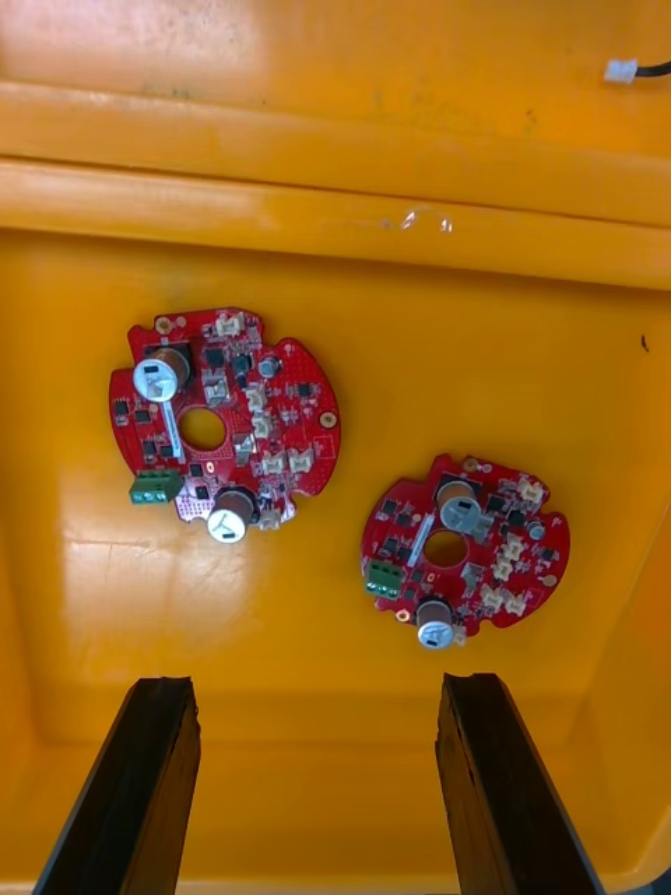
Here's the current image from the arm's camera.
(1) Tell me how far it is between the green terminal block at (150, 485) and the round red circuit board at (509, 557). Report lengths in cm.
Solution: 15.5 cm
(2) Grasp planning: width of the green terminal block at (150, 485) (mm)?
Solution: 19 mm
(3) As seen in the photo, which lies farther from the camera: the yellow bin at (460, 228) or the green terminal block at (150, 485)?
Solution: the green terminal block
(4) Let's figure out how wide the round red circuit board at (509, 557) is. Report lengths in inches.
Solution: 3.6 in
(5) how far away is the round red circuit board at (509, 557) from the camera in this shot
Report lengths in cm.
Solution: 23.8 cm
